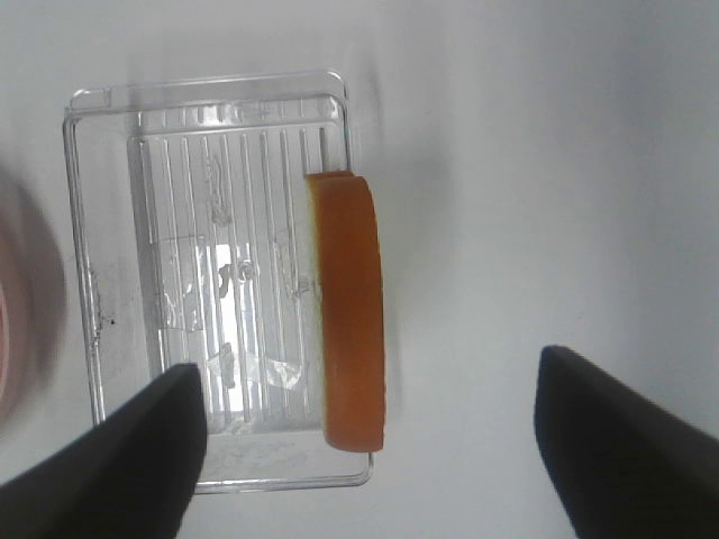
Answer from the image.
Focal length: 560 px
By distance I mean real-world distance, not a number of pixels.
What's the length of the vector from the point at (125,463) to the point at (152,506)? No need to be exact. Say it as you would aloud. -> fourteen millimetres
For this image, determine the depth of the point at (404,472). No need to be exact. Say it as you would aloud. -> three hundred twenty millimetres
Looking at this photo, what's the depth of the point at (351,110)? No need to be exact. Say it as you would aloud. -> three hundred five millimetres
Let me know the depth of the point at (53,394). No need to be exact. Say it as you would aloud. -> three hundred twenty-four millimetres
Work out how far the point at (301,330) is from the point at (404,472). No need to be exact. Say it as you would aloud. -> ninety-nine millimetres
